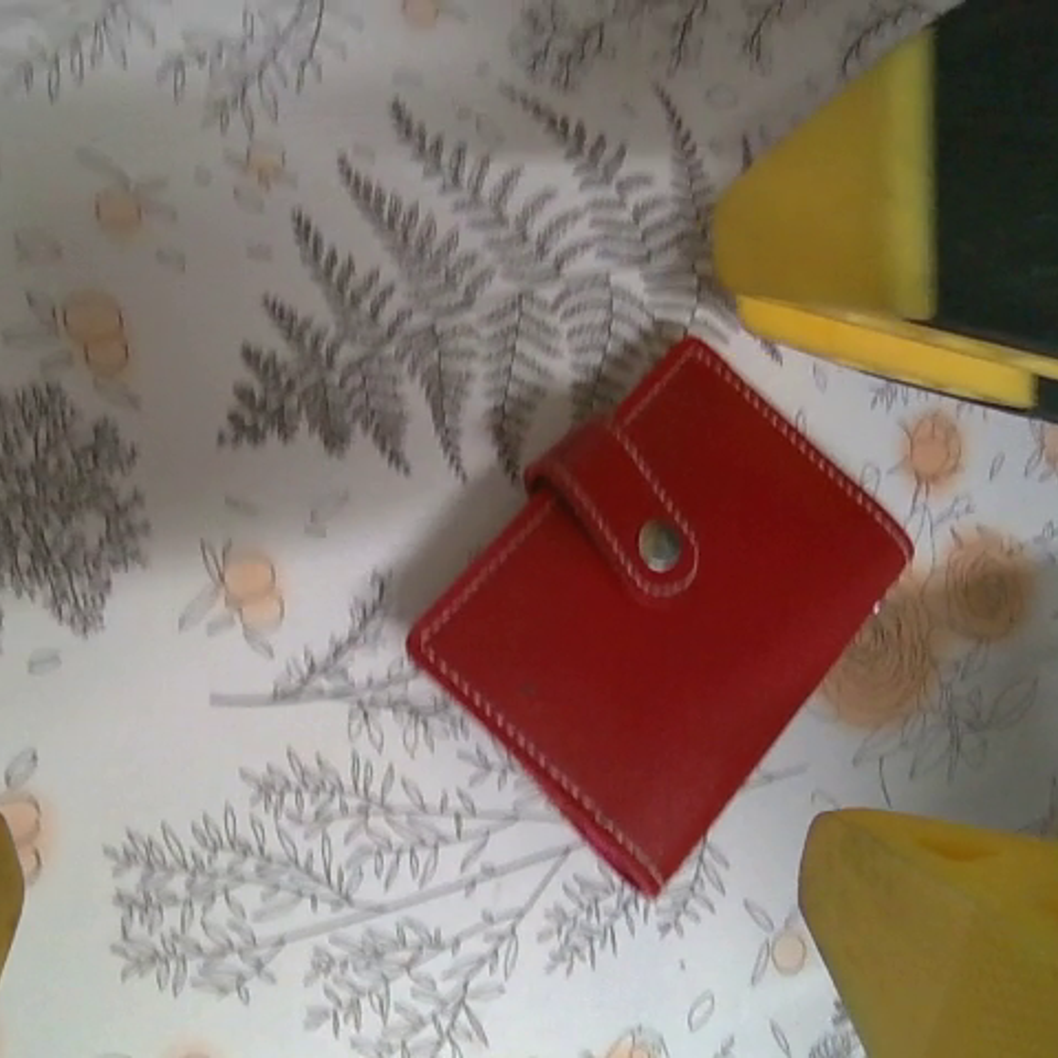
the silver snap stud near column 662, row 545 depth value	17.8 cm
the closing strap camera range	17.7 cm
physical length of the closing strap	4.0 cm
